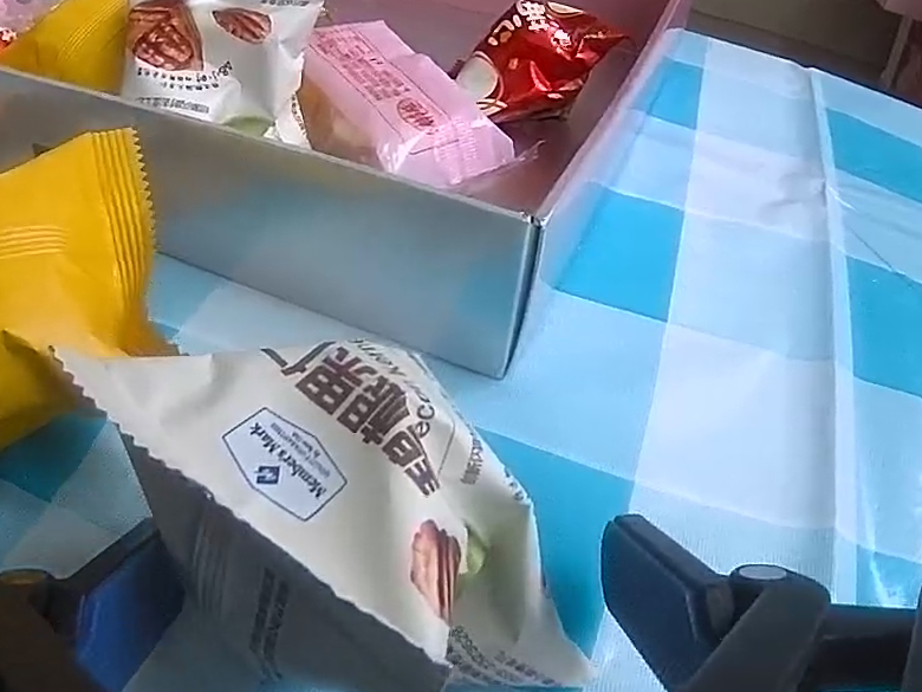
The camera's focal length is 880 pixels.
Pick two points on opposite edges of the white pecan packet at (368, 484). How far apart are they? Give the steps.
Physical size ≈ 4.9 cm
Edges: (191, 589), (471, 424)
Size in the image = √((471 − 191)² + (589 − 424)²) = 325 px
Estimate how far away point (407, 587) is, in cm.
10.8
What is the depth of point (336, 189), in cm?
18.9
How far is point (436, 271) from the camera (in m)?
0.191
